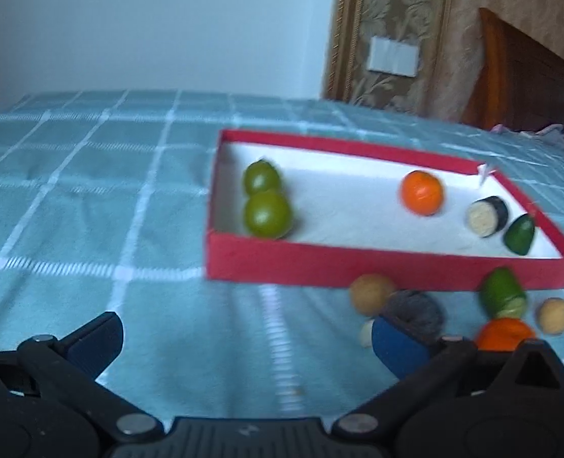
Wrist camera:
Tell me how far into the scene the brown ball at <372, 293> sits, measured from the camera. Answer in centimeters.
Depth: 20.3cm.
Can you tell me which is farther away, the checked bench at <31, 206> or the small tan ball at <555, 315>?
It's the checked bench.
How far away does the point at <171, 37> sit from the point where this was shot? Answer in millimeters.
The camera is 727mm from the point at <171, 37>.
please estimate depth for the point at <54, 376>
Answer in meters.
Looks like 0.069m.
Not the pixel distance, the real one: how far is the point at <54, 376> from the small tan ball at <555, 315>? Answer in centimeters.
About 27.9cm, straight-line.
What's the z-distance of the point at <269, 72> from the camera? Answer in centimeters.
Maybe 86.2cm.
